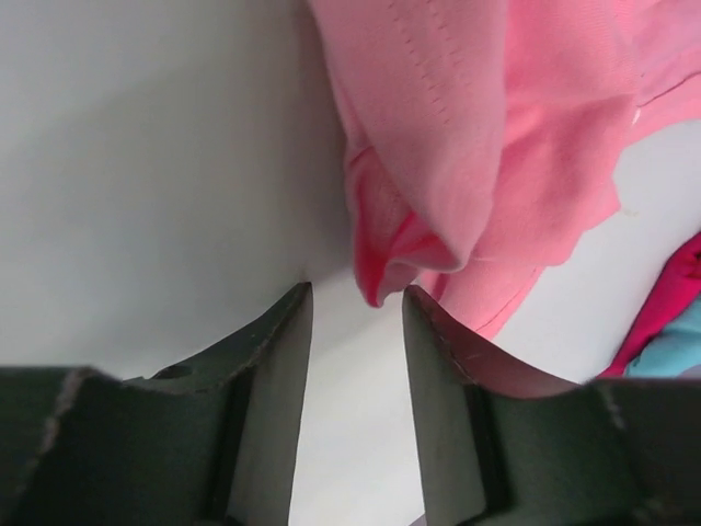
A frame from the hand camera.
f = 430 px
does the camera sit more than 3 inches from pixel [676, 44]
yes

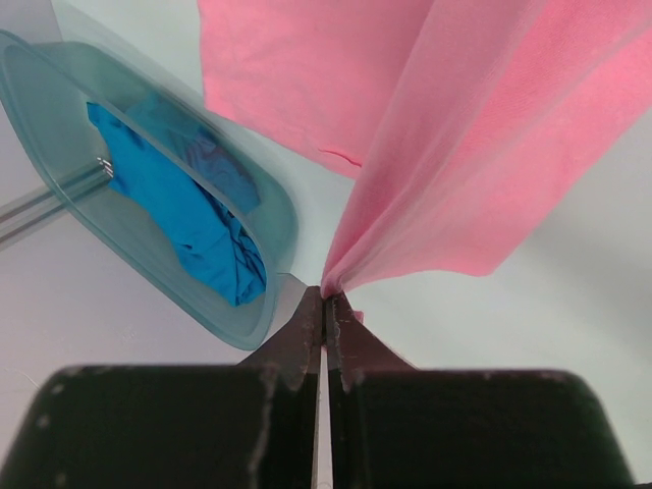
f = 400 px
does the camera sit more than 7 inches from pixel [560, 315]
yes

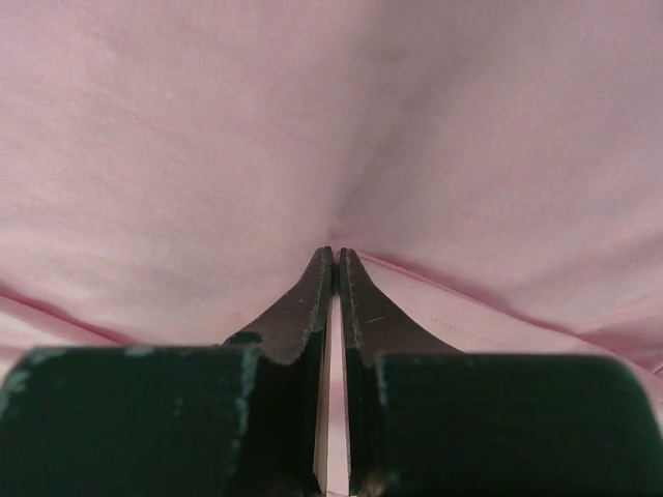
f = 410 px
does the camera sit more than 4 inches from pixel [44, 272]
yes

